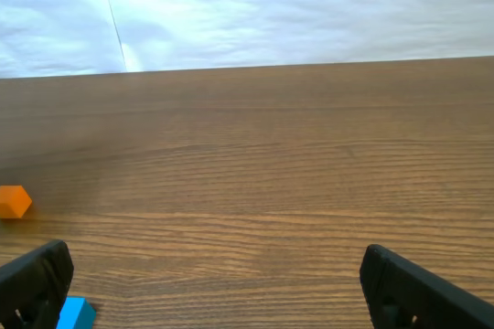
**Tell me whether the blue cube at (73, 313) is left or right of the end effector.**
Left.

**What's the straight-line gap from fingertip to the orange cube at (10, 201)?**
0.314 metres.

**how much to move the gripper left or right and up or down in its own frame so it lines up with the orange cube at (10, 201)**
0.225 metres to the left; 0.111 metres down.

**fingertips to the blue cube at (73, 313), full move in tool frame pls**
0.105 metres to the left; 0.123 metres down; 0.065 metres forward.

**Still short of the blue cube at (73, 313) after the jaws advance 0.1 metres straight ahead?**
No.

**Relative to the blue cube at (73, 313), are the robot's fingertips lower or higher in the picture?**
Higher.

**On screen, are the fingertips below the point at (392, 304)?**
No.

